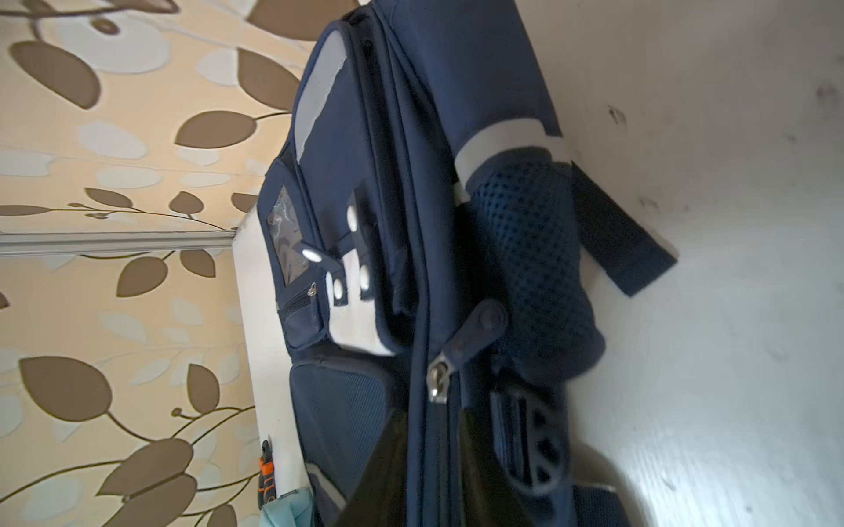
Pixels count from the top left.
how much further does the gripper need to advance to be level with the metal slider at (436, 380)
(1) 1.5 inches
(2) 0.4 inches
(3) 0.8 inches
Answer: 3
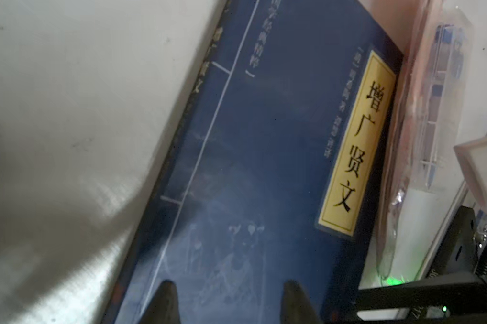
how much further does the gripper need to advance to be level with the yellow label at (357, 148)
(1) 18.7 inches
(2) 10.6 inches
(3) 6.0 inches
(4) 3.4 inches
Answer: 4
